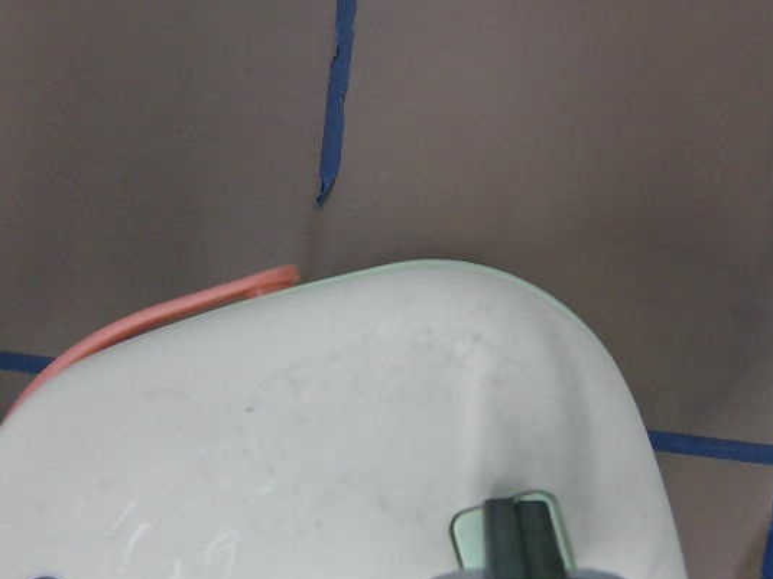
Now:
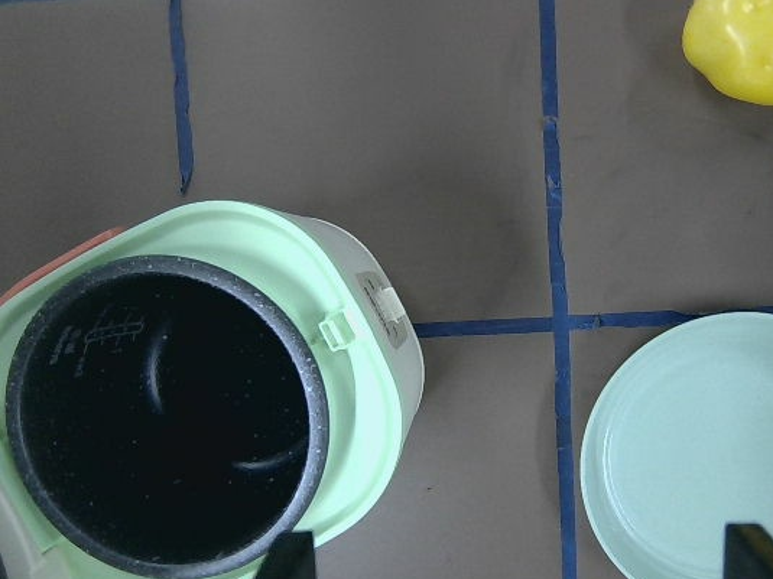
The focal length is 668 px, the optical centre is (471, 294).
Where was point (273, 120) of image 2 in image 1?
[456, 128]
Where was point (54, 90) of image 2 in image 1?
[173, 41]
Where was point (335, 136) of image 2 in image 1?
[535, 162]
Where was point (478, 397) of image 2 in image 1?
hidden
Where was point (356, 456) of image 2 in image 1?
out of view
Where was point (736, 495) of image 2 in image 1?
out of view
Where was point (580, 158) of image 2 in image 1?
out of view
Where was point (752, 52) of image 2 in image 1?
out of view
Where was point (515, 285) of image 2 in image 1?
[739, 396]
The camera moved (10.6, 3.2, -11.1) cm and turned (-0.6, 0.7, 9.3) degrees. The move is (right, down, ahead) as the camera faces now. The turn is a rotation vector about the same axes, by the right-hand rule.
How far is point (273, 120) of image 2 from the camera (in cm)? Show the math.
In image 1: (456, 128)
Lens distortion: small
With the camera's turn undone = (456, 128) rotated by (0.6, -0.7, -9.3) degrees = (421, 126)
Shift in x = 421 - 273 = 148 px
Pixels from centre = 421 - 471 = -50 px
Depth = (focal length · move right - pixels from centre · move ahead) / shift = (668 · 10.6 - (-50) · (-11.1)) / 148 = (7080.8 - 555) / 148 = 6525.8 / 148 = 44.1 cm
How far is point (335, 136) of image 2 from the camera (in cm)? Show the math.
In image 1: (535, 162)
Lens distortion: small
With the camera's turn undone = (535, 162) rotated by (0.6, -0.7, -9.3) degrees = (504, 147)
Shift in x = 504 - 335 = 169 px
Pixels from centre = 504 - 471 = 33 px
Depth = (focal length · move right - pixels from centre · move ahead) / shift = (668 · 10.6 - 33 · (-11.1)) / 169 = (7080.8 - (-366.3)) / 169 = 7447.1 / 169 = 44.1 cm
